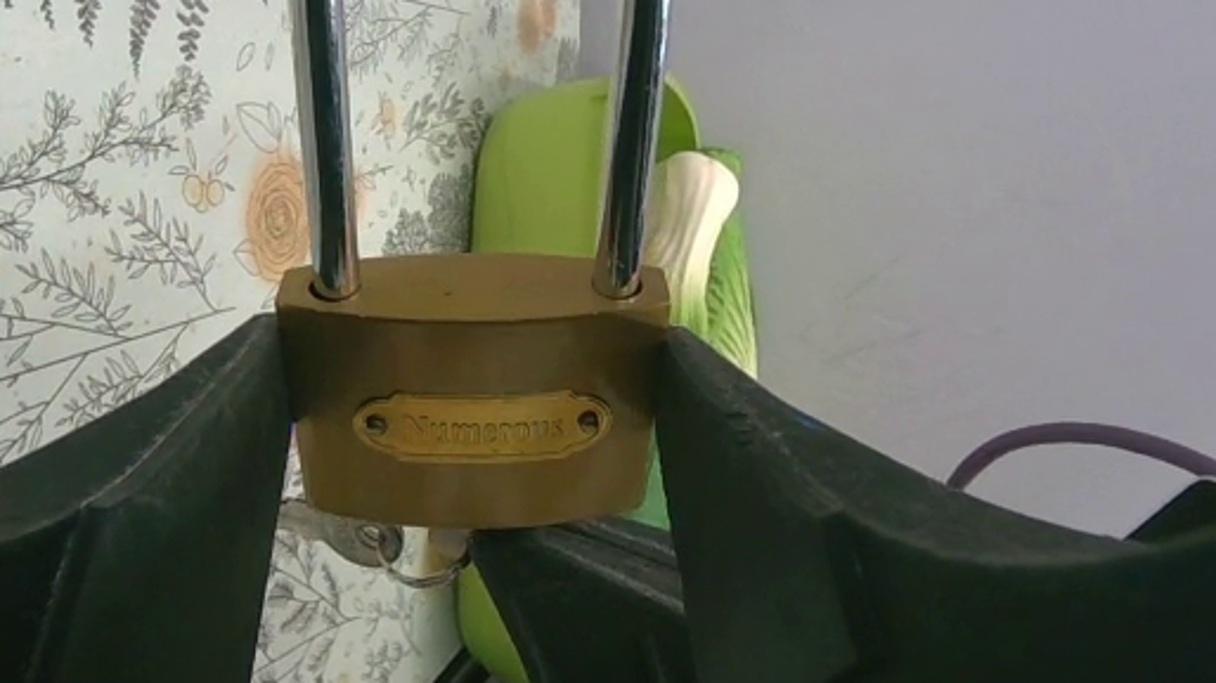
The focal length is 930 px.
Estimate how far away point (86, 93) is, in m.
0.234
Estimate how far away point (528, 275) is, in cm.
14.2
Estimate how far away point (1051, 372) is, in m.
0.603
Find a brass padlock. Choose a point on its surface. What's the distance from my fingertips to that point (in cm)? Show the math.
Where the fingertips would meet: at (474, 347), depth: about 14.9 cm
Brass padlock: at (471, 391), depth: about 13.7 cm
Forward = object depth - fingertip depth = 13.7 - 14.9 = -1.2 cm
Right of the fingertips: about 0.0 cm
Down from the fingertips: about 0.5 cm
Total distance = sqrt(forward^2 + right^2 + down^2) = sqrt((-1.2)^2 + 0.0^2 + 0.5^2) = 1.3 cm
